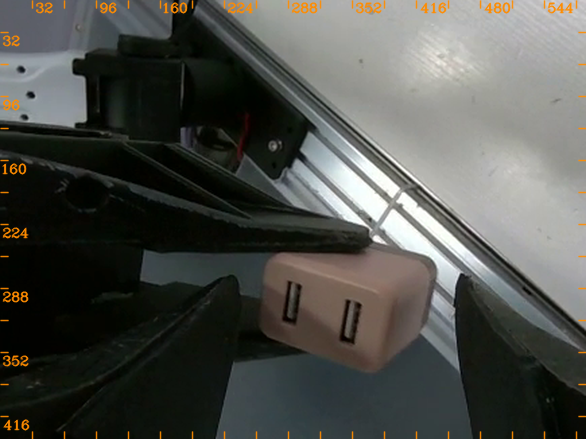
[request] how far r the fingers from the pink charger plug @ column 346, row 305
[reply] 0.8 cm
